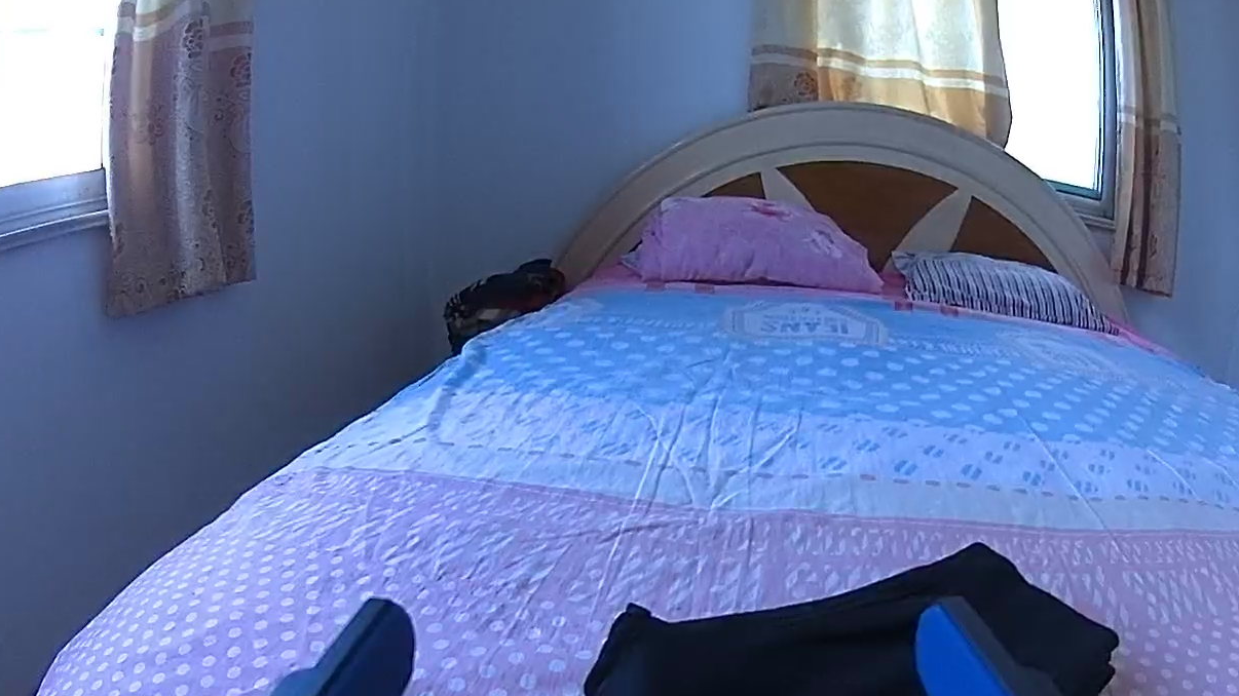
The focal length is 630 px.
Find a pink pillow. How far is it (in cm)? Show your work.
Location: (721, 238)
Edges: (643, 236), (863, 248)
Apparent size = √((863 - 643)² + (248 - 236)²) = 220 px
Real size ≈ 57.4 cm
Depth = focal length · real size / apparent size = 630 · 57.4 / 220 = 164.4 cm
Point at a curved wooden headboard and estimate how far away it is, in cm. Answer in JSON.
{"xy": [898, 179], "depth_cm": 173.8}
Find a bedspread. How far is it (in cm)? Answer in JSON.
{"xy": [681, 452], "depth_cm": 62.7}
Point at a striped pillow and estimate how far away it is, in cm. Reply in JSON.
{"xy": [989, 284], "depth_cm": 151.8}
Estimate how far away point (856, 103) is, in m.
1.682
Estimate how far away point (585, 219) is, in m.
1.997
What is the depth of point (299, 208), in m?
1.320
